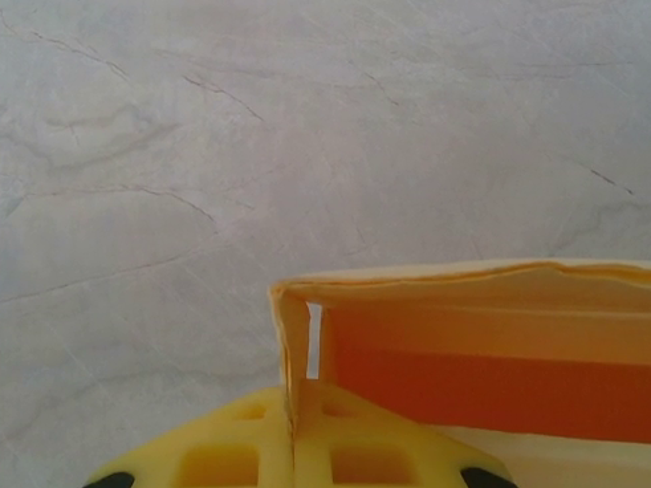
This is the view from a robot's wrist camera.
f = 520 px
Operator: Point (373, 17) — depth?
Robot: 25.8 centimetres
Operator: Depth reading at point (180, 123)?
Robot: 24.4 centimetres
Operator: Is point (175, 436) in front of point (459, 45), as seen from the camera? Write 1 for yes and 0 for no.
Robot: 1
